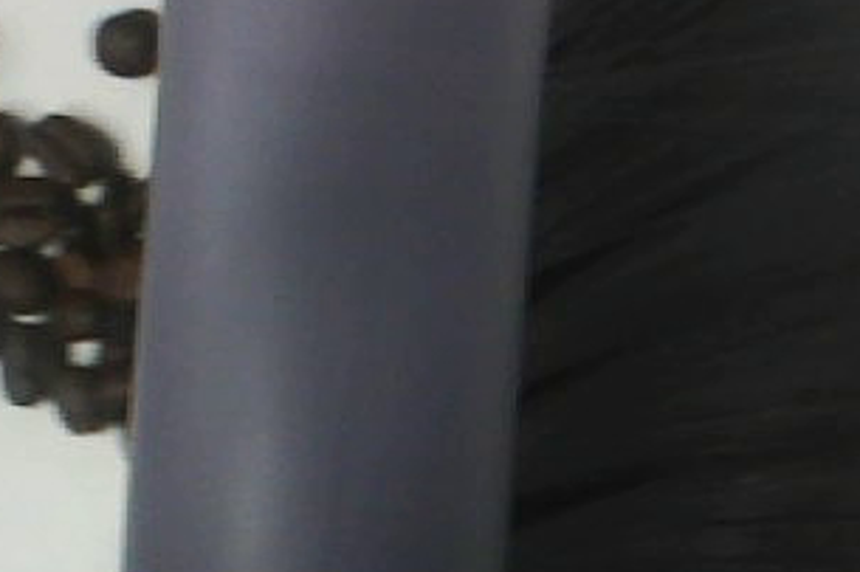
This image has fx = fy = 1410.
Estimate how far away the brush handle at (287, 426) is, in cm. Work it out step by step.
True size ~ 2.7 cm
Edges: (135, 416), (509, 443)
Size in the image = sqrt((509 - 135)**2 + (443 - 416)**2) = 375 px
Distance from the camera = focal length * true size / size in the image = 1410 * 2.7 / 375 = 10.2 cm
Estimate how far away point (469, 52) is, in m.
0.096
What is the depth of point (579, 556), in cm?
15.7
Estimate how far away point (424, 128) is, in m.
0.095
